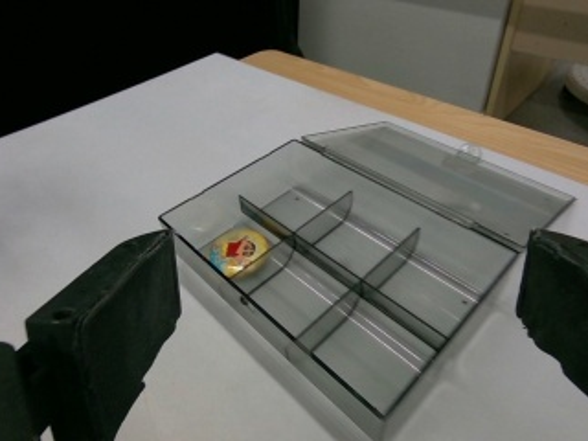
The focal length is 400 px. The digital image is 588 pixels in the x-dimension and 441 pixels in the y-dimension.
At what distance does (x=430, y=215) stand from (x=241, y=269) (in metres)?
0.128

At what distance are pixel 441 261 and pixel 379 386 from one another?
95 millimetres

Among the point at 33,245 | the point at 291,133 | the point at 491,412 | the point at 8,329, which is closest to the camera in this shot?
the point at 491,412

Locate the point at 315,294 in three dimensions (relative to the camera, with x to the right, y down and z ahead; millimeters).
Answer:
(14, 47, 254)

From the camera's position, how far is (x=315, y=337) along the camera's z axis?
0.742ft

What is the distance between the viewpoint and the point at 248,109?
459 millimetres

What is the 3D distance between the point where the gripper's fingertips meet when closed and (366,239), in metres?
0.178

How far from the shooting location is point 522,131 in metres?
0.410

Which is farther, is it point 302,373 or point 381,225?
point 381,225

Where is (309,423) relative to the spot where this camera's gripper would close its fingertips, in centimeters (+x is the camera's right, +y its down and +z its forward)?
(-0.6, 9.5, 8.7)

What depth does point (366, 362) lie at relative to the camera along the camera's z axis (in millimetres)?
218

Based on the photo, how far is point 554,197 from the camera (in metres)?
0.304

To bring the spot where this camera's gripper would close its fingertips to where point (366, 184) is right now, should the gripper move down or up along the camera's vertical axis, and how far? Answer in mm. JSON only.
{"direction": "up", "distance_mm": 32}

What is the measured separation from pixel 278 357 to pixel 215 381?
0.036 meters

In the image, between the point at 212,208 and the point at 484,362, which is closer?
the point at 484,362

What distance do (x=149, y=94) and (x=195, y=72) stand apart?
0.076m

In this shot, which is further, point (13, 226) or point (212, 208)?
point (13, 226)

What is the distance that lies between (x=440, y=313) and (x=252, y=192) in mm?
159

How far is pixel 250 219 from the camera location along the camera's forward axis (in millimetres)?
306

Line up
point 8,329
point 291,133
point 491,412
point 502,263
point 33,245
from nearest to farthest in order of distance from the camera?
point 491,412 → point 502,263 → point 8,329 → point 33,245 → point 291,133

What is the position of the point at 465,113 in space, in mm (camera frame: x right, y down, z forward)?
(199, -124, 450)

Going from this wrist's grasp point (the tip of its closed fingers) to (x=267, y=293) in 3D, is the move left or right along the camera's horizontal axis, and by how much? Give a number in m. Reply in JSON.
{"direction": "left", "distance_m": 0.031}

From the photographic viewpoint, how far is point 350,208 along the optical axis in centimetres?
30.1

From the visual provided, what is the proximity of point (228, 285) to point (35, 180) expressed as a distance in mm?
274

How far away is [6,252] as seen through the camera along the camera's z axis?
0.313m

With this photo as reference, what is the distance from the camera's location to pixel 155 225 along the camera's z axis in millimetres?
323

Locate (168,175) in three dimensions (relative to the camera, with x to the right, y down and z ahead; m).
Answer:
(-0.115, -0.041, 0.372)
